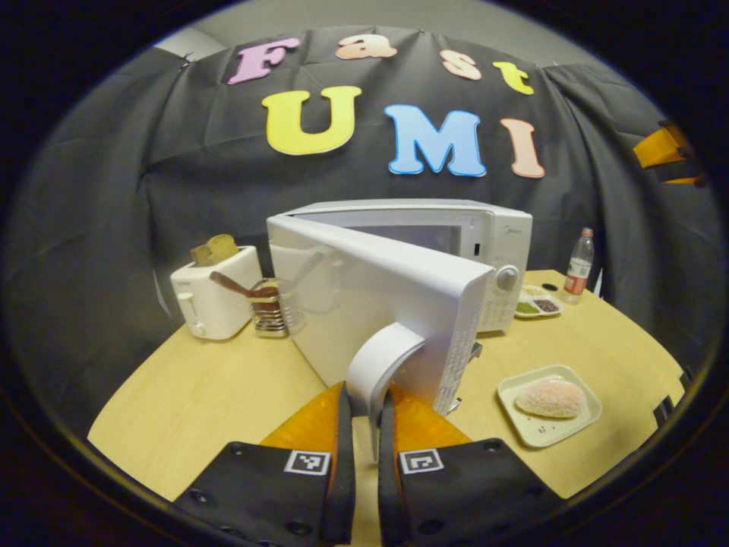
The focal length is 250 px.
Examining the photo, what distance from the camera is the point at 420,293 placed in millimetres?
111

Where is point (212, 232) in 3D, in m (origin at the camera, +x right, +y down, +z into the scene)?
(-0.522, -0.163, 0.705)

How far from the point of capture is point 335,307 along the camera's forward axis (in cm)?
20.1

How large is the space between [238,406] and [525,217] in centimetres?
57.2

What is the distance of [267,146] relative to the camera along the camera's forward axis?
661 mm

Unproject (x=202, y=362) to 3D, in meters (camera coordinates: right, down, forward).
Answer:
(-0.321, 0.196, 0.371)

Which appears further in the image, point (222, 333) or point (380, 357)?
point (222, 333)

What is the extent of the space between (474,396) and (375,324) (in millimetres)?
270

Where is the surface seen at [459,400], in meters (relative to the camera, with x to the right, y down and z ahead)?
(0.136, 0.206, 0.284)

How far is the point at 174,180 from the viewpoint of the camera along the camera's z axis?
0.61 metres

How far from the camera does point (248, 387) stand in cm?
32.5

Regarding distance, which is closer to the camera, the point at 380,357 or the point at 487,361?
the point at 380,357

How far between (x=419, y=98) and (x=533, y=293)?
857mm

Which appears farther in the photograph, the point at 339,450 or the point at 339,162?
the point at 339,162

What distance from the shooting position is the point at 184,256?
705 mm

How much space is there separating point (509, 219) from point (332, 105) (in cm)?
74.4

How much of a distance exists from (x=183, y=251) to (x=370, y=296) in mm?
866

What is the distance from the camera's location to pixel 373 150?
72.6 centimetres

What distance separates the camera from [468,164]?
2.463ft

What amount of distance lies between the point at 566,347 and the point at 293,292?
0.54m

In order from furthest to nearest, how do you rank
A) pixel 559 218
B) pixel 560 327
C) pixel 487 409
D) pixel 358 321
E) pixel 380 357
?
pixel 559 218, pixel 560 327, pixel 487 409, pixel 358 321, pixel 380 357

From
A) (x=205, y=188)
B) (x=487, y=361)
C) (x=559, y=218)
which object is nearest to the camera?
(x=487, y=361)

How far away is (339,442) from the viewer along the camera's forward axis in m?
0.08
